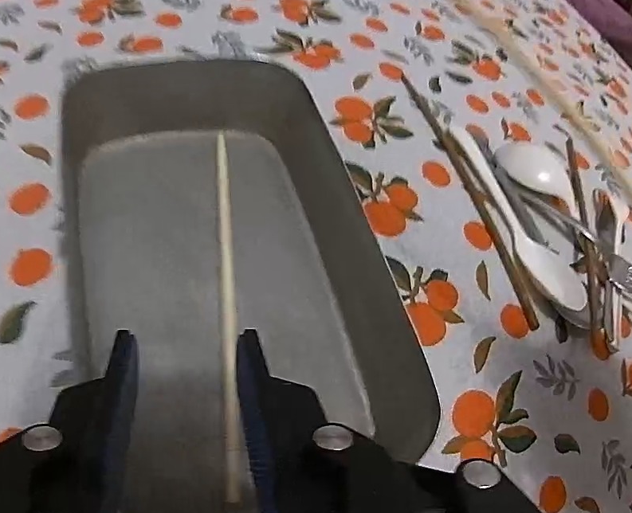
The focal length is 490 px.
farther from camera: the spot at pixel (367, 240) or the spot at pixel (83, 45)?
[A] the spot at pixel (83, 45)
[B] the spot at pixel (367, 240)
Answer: [A]
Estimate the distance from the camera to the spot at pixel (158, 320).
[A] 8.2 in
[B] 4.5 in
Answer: [A]
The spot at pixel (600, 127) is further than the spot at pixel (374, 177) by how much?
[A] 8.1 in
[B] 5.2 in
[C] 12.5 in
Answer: [B]
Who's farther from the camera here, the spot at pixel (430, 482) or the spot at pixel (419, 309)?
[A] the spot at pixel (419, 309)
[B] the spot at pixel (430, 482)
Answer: [A]
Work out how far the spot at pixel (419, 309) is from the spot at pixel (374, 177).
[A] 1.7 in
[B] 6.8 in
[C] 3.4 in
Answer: [C]
